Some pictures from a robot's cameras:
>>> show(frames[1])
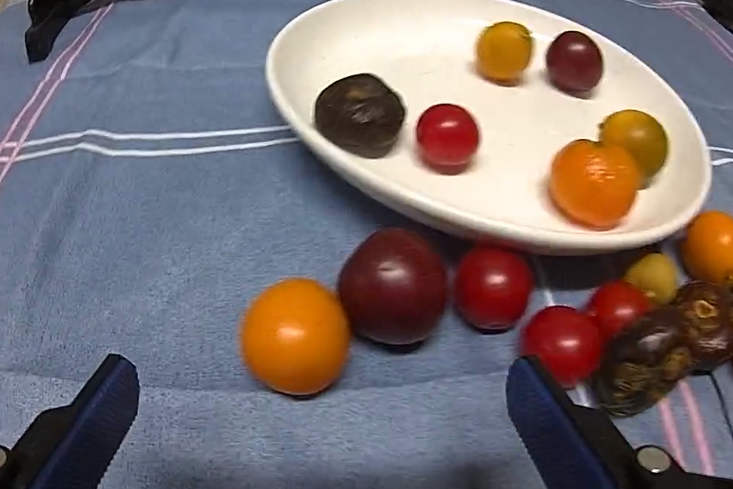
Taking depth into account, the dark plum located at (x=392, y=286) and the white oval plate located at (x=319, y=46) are 18.7 centimeters apart.
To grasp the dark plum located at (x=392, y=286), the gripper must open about 3.8 centimeters.
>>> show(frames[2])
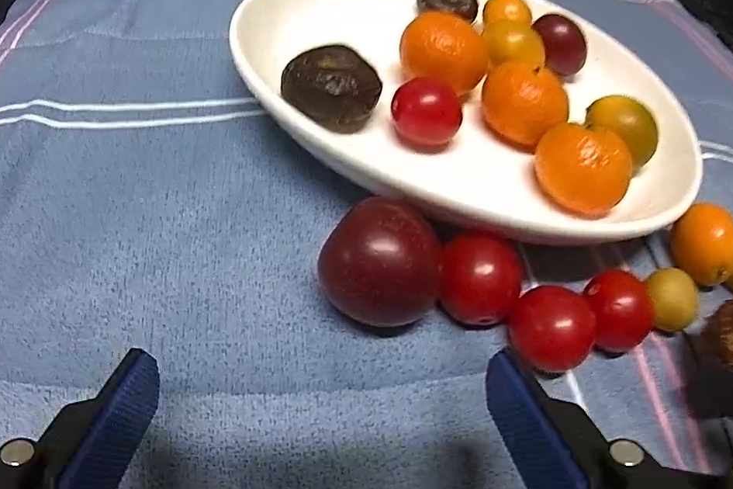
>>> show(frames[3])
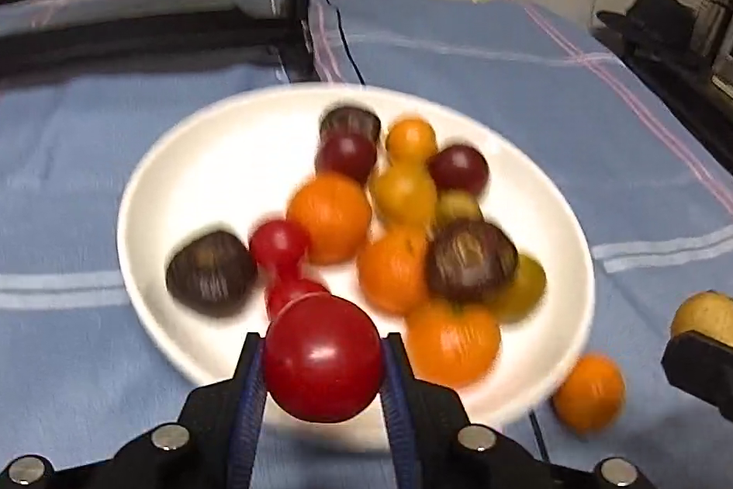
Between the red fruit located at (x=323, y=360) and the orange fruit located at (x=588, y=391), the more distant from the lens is the orange fruit.
